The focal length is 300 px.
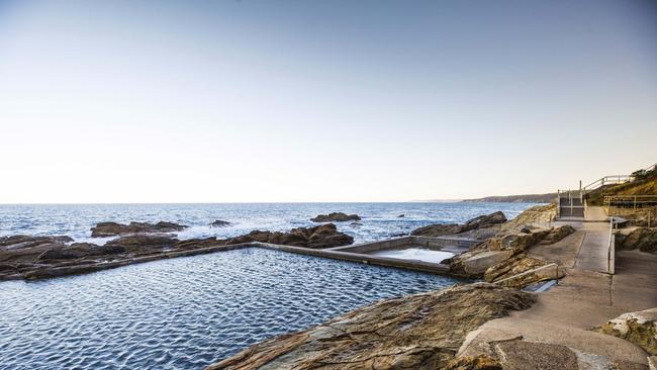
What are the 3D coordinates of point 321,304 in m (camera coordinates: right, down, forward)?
(-0.26, 4.79, 11.87)

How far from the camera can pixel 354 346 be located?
18.3ft

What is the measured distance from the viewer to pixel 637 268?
10.3 metres

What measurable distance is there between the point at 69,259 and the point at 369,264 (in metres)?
22.5

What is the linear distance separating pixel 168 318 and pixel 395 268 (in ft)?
40.9

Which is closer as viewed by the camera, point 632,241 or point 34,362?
point 34,362

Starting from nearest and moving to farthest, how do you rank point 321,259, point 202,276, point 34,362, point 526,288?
point 34,362 < point 526,288 < point 202,276 < point 321,259

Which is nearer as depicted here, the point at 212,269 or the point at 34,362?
the point at 34,362

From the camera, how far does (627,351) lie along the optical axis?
4.42 meters

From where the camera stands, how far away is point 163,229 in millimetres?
51594

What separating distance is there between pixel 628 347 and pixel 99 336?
1299cm

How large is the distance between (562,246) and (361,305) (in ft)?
31.9

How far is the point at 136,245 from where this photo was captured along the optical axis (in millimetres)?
29734

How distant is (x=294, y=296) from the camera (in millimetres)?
12930

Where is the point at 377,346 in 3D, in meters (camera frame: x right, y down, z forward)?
(0.90, 2.97, 5.46)

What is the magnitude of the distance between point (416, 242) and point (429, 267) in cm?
1337

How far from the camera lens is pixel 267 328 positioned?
9641mm

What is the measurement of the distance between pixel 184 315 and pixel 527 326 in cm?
1068

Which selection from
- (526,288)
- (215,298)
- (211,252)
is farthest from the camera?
(211,252)

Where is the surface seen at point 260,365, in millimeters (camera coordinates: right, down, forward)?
(-1221, 3230, 5312)

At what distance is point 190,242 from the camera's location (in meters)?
30.0

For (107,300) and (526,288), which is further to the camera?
(107,300)

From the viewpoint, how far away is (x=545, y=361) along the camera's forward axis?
421cm
